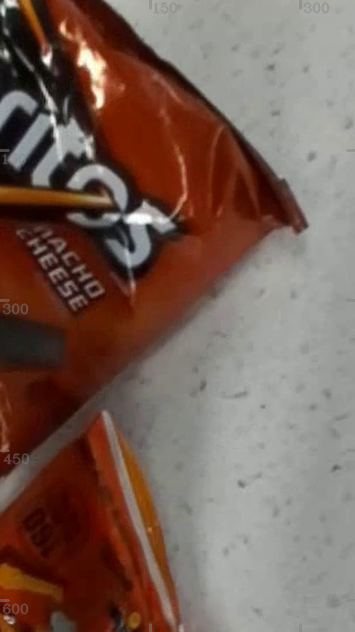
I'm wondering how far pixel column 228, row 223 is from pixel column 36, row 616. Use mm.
109 millimetres
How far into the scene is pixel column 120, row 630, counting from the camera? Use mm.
196 millimetres
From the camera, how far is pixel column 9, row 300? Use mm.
216 millimetres
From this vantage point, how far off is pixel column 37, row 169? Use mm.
210 millimetres
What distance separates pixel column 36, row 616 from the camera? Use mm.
202 millimetres
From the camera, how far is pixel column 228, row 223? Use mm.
216 millimetres
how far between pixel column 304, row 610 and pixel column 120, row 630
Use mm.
46 millimetres
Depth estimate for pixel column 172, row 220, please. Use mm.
211 millimetres
